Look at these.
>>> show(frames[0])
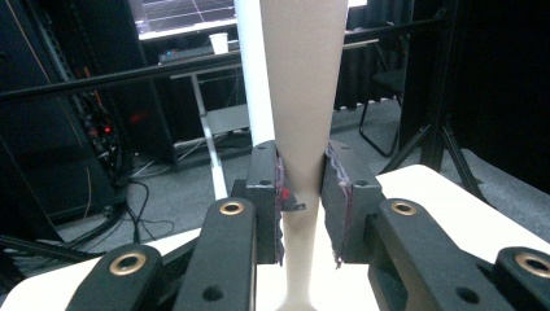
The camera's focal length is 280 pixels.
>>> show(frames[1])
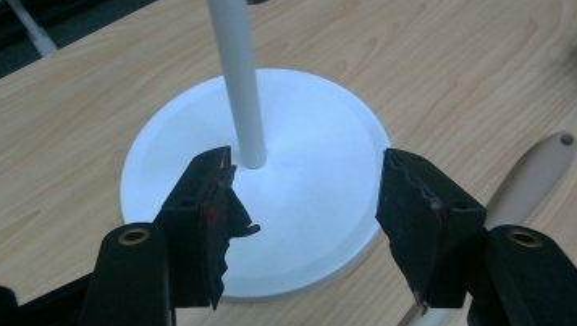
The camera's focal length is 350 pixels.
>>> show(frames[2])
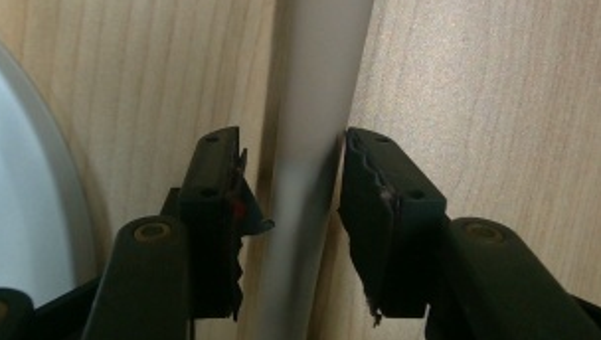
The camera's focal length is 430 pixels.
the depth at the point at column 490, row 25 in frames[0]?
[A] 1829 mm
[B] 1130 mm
B
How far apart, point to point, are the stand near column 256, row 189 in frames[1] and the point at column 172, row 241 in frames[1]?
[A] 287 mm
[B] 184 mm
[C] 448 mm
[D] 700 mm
B
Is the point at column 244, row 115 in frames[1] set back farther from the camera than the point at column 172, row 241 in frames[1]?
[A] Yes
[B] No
A
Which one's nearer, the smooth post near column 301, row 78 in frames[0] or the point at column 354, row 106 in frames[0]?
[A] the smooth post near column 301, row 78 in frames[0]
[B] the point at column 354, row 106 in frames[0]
A
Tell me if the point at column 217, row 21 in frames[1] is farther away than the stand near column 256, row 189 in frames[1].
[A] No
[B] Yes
A
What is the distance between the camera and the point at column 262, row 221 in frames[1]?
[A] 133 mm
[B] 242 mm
B
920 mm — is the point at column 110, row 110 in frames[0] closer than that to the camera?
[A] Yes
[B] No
B
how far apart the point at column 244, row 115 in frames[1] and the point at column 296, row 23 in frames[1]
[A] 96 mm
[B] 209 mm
B
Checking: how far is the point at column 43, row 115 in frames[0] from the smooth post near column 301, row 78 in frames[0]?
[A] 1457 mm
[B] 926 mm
A
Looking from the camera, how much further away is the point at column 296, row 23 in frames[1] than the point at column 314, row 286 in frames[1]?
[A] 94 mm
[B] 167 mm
B
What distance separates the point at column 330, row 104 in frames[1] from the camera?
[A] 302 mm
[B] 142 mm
A
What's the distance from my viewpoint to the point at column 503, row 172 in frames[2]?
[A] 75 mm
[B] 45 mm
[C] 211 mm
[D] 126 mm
D
